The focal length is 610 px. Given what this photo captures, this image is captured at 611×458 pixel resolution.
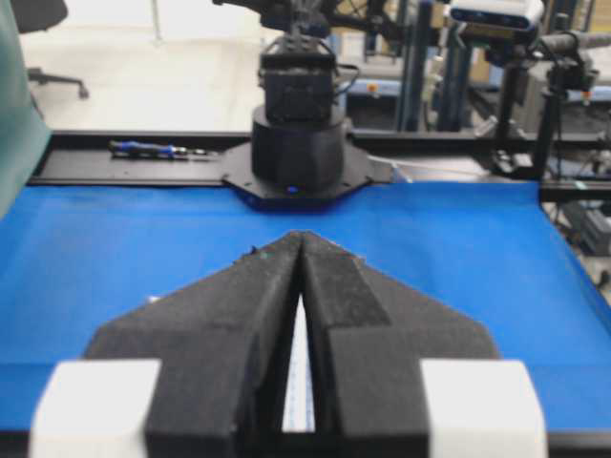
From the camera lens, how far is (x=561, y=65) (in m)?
0.79

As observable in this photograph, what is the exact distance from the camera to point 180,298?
8.0 centimetres

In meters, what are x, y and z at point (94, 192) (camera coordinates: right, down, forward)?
(-0.264, -0.049, 0.805)

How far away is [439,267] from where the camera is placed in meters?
0.14

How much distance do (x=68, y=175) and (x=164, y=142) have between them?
14.7 cm

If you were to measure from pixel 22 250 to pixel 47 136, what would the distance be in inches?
8.37

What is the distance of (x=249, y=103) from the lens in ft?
10.77

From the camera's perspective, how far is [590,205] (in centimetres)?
83.5

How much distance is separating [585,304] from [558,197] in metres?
0.76

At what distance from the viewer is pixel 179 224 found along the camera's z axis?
0.74 meters

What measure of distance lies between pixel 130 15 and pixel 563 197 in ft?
13.05

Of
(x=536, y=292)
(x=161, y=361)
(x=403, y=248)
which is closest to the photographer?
(x=161, y=361)

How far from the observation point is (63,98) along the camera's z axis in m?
3.31

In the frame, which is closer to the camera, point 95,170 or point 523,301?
point 523,301

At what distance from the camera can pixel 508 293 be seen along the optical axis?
0.365 ft

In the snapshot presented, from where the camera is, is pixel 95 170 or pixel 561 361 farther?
pixel 95 170

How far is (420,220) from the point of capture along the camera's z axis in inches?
29.63

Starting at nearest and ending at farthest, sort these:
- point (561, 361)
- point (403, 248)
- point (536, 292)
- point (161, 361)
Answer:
point (161, 361) < point (561, 361) < point (536, 292) < point (403, 248)

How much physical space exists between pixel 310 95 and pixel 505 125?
362 millimetres

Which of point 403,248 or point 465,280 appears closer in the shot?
point 465,280

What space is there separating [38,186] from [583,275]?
0.68 m

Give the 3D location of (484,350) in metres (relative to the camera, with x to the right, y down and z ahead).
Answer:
(0.019, 0.012, 0.062)

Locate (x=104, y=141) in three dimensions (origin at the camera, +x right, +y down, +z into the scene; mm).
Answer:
(-284, -131, 913)
